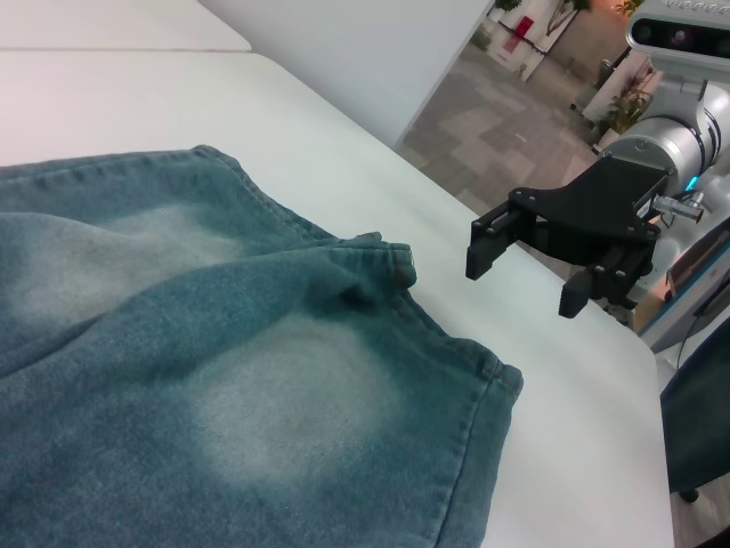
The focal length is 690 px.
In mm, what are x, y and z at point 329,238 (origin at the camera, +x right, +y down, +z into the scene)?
(-22, -30, 533)

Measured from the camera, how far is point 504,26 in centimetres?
719.3

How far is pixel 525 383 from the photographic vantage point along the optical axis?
537mm

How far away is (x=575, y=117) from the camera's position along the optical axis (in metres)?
7.194

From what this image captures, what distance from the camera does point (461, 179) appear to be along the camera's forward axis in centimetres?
351.2

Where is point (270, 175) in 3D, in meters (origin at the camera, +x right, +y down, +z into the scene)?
(-0.073, -0.086, 0.585)

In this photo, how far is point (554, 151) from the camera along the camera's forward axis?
5370mm

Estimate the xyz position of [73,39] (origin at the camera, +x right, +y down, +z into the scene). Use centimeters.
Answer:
(-23.5, -19.8, 58.2)

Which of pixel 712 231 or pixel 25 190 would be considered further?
pixel 712 231

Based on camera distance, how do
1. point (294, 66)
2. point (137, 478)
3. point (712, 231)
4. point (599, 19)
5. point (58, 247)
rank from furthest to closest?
point (599, 19) > point (712, 231) > point (294, 66) > point (58, 247) > point (137, 478)

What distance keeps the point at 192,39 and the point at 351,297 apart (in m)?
0.420

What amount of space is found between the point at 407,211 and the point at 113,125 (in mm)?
300

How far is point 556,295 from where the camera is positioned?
738 millimetres

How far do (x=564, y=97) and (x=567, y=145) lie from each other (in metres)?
1.776

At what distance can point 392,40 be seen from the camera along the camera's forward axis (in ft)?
2.699

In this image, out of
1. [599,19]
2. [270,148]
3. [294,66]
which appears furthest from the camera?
[599,19]

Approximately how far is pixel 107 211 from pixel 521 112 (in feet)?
18.963

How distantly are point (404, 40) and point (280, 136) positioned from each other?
244mm

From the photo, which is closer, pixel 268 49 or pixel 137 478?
pixel 137 478

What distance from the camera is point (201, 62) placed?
70.9cm

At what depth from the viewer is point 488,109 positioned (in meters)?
5.256

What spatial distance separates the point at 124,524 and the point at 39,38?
437 millimetres

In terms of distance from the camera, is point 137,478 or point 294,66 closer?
point 137,478
